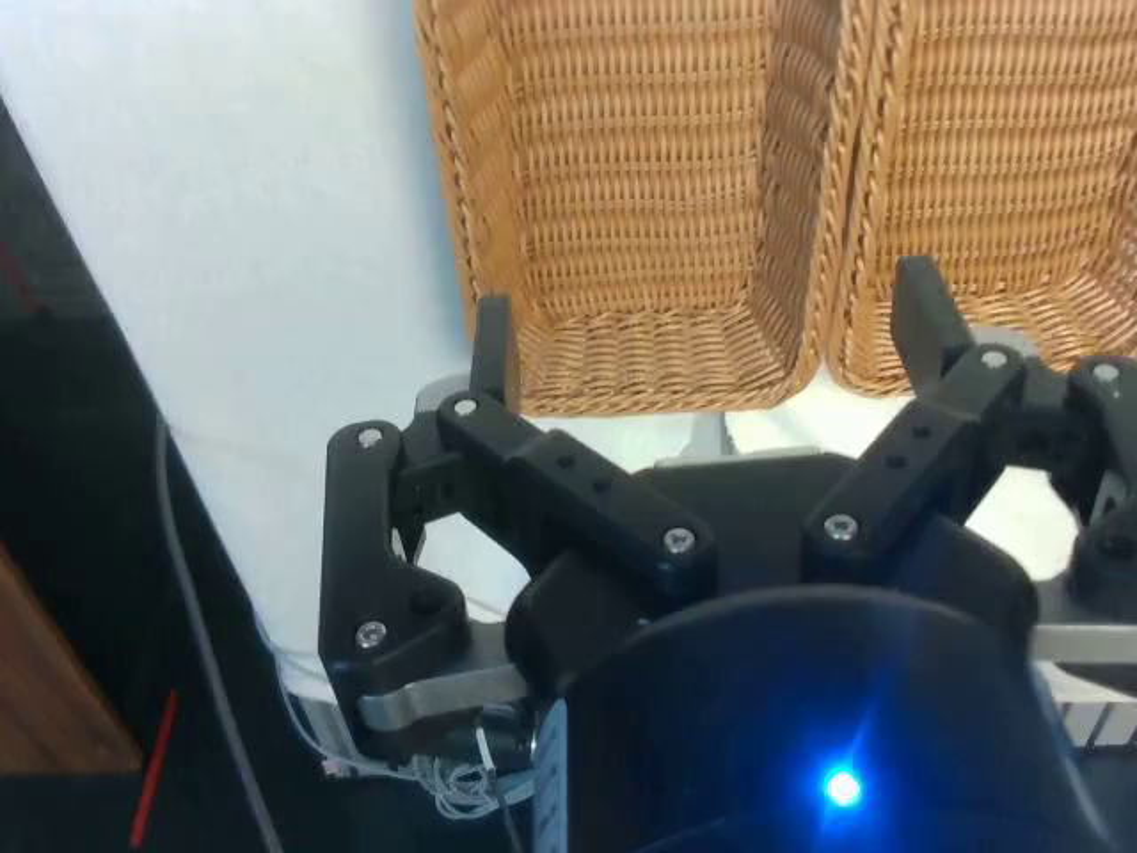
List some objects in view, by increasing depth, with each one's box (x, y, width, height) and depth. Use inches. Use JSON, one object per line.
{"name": "brown wicker basket", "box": [828, 0, 309, 393], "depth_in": 22.4}
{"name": "brown wicker basket", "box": [416, 0, 456, 414], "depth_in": 23.4}

